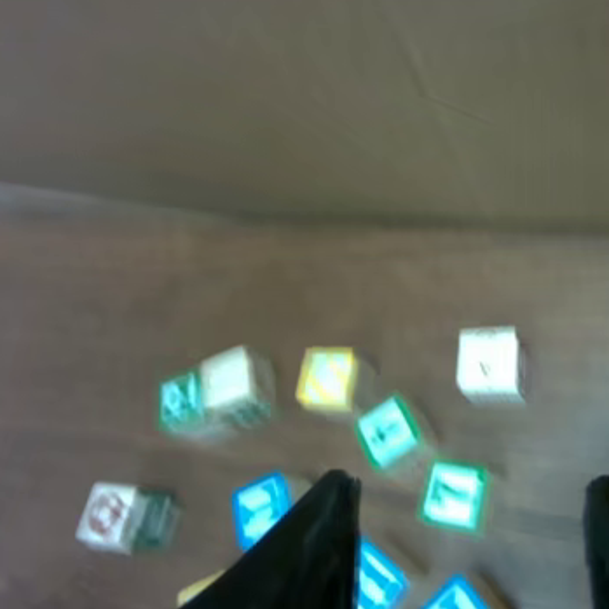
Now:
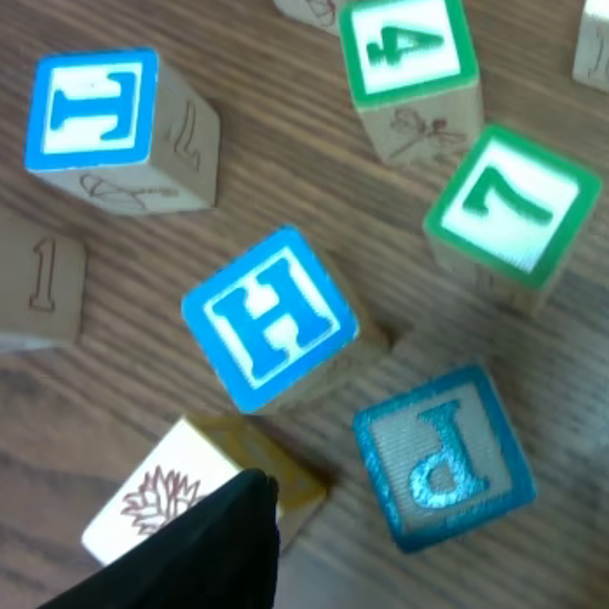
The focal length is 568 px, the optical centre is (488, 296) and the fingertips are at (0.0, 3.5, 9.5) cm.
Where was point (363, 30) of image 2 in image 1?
[365, 431]
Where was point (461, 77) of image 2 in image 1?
[414, 441]
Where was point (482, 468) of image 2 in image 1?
out of view
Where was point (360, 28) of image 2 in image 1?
[364, 430]
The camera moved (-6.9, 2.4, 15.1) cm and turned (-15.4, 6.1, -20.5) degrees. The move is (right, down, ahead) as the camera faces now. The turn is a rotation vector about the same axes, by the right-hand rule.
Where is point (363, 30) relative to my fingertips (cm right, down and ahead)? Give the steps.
Same point in image 1: (365, 431)
Lens distortion: small
Corrected for the turn = (365, 431) rotated by (15.4, -6.1, 20.5) degrees = (290, 218)
Shift in y = 218 - 30 = 188 px
Pixels from centre = 218 - 296 = -78 px
Depth = (focal length × move down - pixels from centre × move ahead) / shift = (568 × 2.4 - (-78) × 15.1) / 188 = (1363.2 - (-1177.8)) / 188 = 2541 / 188 = 13.5 cm
Right of the camera = (x - centre x) × depth / focal length = (363 - 488) × 13.5 / 568 = -3.0 cm
Down from the camera = (y - centre y) × depth / focal length = (30 - 296) × 13.5 / 568 = -6.3 cm
Offset = (right, down, depth) - fingertips = (-3.0, -6.3, 13.5) - (0.0, 3.5, 9.5) = (-3.0, -9.8, 4.0) cm
Is that point where the fingertips would close? no
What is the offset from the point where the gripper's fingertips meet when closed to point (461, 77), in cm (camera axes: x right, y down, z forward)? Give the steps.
Same point in image 1: (414, 441)
Lens distortion: small
Corrected for the turn = (414, 441) rotated by (15.4, -6.1, 20.5) degrees = (336, 244)
Shift in y = 244 - 77 = 167 px
Pixels from centre = 244 - 296 = -52 px
Depth = (focal length × move down - pixels from centre × move ahead) / shift = (568 × 2.4 - (-52) × 15.1) / 167 = (1363.2 - (-785.2)) / 167 = 2148.4 / 167 = 12.9 cm
Right of the camera = (x - centre x) × depth / focal length = (461 - 488) × 12.9 / 568 = -0.6 cm
Down from the camera = (y - centre y) × depth / focal length = (77 - 296) × 12.9 / 568 = -5.0 cm
Offset = (right, down, depth) - fingertips = (-0.6, -5.0, 12.9) - (0.0, 3.5, 9.5) = (-0.6, -8.5, 3.4) cm
Is that point where the fingertips would close? no
